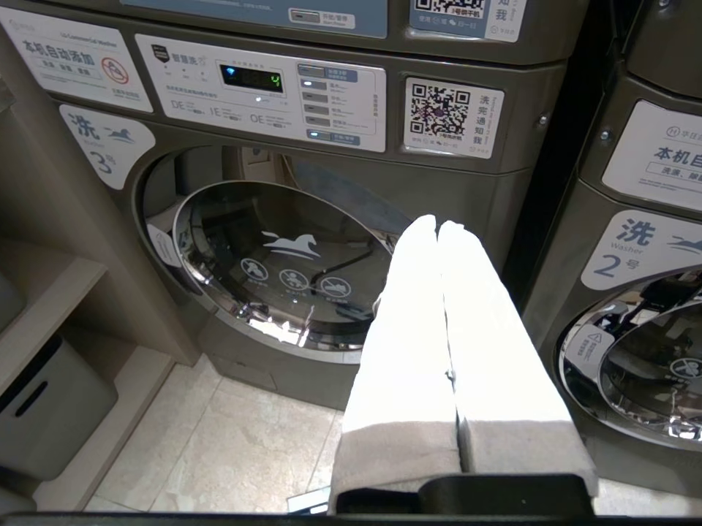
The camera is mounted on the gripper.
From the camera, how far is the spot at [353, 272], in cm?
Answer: 78.7
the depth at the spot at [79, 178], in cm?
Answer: 79.4
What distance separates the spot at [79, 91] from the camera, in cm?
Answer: 62.8
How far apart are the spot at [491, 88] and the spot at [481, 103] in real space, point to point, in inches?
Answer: 0.8
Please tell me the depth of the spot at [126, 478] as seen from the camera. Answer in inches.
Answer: 47.7
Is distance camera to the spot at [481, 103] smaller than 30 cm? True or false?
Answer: false
